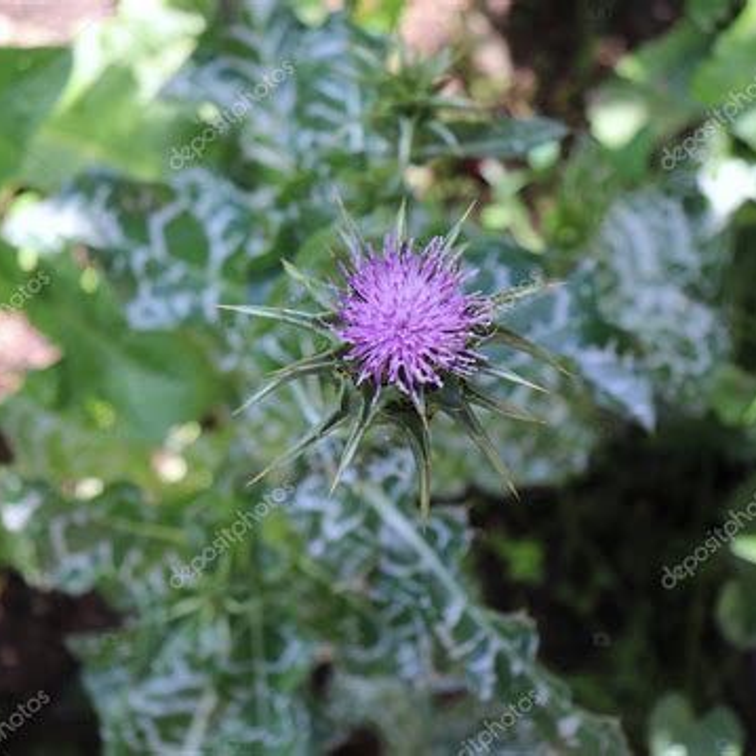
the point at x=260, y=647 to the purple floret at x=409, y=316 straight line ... 198 millimetres
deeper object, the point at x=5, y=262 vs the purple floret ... the point at x=5, y=262
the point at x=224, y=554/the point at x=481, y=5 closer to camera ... the point at x=224, y=554
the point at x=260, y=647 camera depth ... 671 millimetres
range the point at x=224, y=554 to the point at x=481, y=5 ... 340 millimetres
